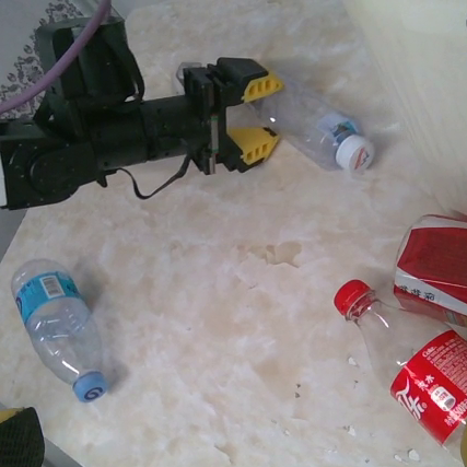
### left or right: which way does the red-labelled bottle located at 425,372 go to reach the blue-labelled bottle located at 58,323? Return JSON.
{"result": "left"}

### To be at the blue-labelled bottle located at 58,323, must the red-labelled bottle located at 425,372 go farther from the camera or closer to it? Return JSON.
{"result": "farther"}

